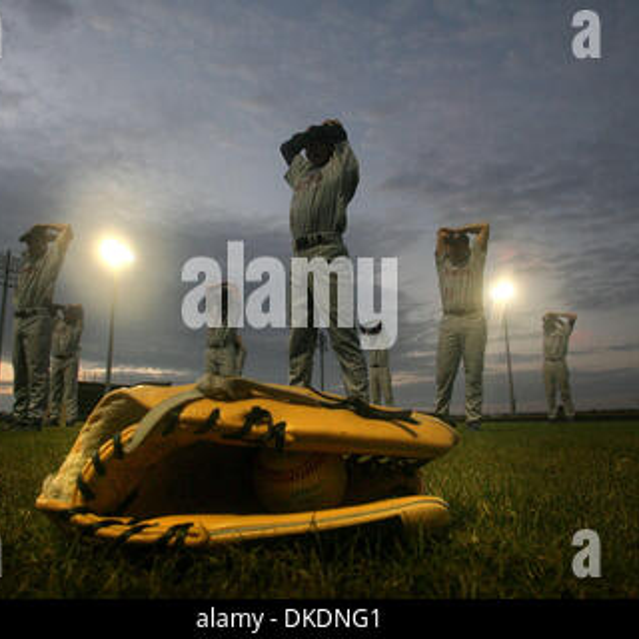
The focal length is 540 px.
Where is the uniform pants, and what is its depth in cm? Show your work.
Pixel: (334, 330)
Edges: (314, 246), (348, 394)
Apparent size = sqrt((348 - 314)^2 + (394 - 246)^2) = 152 px
Real size: about 94.6 cm
Depth = focal length * real size / apparent size = 540 * 94.6 / 152 = 336.1 cm
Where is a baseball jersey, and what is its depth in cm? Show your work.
Pixel: (322, 192)
Edges: (296, 238), (344, 142)
Apparent size = sqrt((344 - 296)^2 + (238 - 142)^2) = 107 px
Real size: about 68.3 cm
Depth = focal length * real size / apparent size = 540 * 68.3 / 107 = 344.7 cm
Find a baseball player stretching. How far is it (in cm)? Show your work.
Pixel: (322, 240)
Edges: (318, 126), (348, 394)
Apparent size = sqrt((348 - 318)^2 + (394 - 126)^2) = 270 px
Real size: about 171.8 cm
Depth = focal length * real size / apparent size = 540 * 171.8 / 270 = 343.6 cm
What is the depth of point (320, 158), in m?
3.659
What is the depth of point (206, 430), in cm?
135.2
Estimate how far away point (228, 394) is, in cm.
142.1
